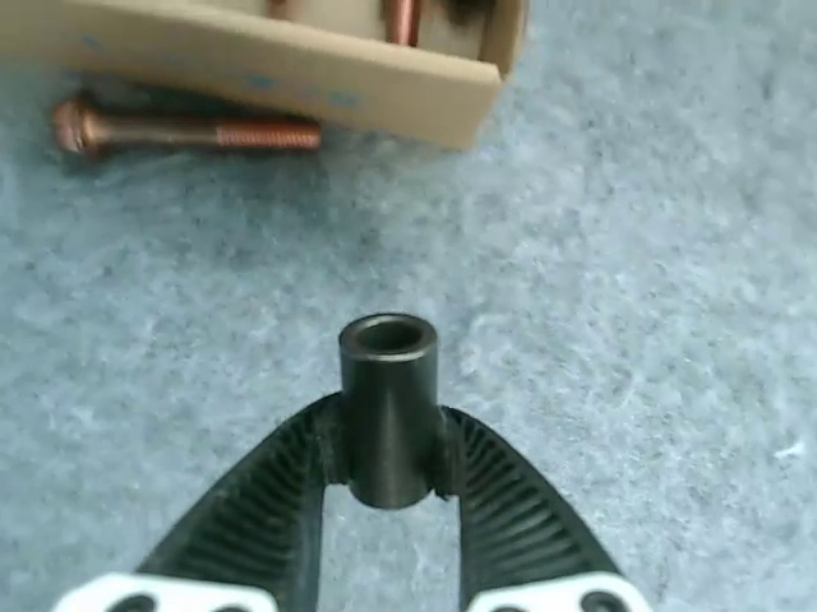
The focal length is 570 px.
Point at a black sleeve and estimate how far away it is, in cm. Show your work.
Location: (386, 407)
Endpoints: (386, 314), (398, 508)
Span in the image = √((398 - 386)² + (508 - 314)²) = 194 px
True span ≈ 3.8 cm
Depth = focal length · true span / span in the image = 570 · 3.8 / 194 = 11.2 cm
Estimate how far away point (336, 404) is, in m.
0.117
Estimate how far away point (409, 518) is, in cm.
18.1
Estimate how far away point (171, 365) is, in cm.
17.7
